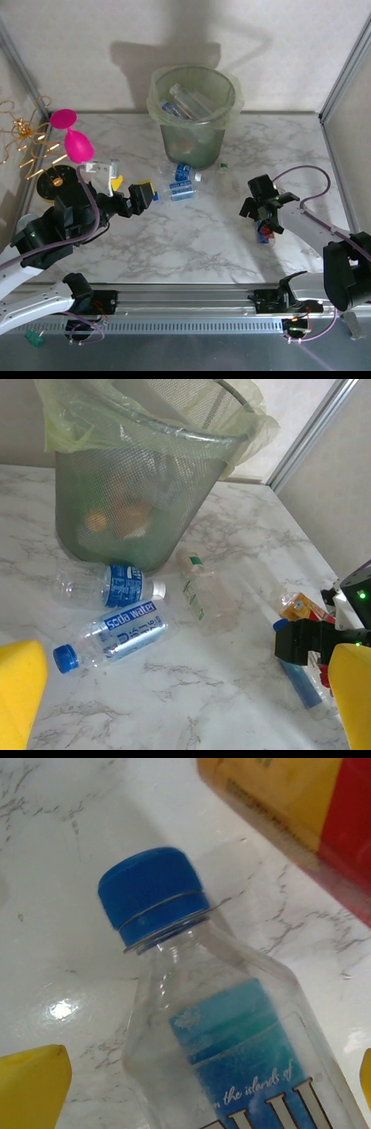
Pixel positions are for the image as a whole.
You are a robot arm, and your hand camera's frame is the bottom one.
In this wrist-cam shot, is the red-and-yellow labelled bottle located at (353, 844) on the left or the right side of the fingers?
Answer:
Pretty sure it's right.
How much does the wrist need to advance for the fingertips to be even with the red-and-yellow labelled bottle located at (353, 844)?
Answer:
I'd say 7 millimetres.
